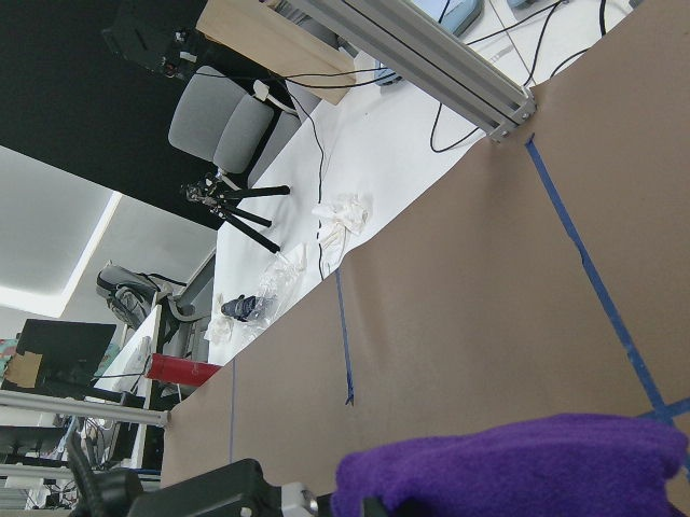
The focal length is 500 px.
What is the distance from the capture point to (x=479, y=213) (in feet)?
2.144

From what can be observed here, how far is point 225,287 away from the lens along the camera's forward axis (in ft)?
5.220

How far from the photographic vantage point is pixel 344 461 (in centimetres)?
19.8

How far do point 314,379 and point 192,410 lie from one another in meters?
0.556

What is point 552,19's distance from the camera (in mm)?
793

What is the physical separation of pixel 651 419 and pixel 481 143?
403mm

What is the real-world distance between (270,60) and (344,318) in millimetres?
734

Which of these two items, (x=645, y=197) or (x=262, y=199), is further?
(x=262, y=199)

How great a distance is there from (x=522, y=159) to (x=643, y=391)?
1.006 feet

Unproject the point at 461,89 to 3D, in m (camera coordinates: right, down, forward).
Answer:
(0.135, -0.196, 0.583)

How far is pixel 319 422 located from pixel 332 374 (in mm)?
79

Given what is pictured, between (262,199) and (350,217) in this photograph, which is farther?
(262,199)

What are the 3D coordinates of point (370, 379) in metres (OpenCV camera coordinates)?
(0.035, 0.181, 0.735)

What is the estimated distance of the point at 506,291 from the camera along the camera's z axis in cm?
58.5

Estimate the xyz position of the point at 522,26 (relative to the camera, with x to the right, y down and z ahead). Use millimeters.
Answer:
(298, -391, 844)

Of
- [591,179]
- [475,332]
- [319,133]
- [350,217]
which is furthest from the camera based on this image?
[319,133]

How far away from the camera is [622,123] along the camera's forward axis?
524 mm

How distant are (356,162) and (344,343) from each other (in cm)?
50.4

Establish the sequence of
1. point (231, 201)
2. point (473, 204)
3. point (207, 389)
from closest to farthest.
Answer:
point (473, 204) < point (207, 389) < point (231, 201)

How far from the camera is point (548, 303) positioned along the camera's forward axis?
1.756ft

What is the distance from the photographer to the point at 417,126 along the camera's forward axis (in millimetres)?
1010

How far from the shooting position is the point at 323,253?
45.18 inches

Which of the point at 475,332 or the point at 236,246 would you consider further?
the point at 236,246
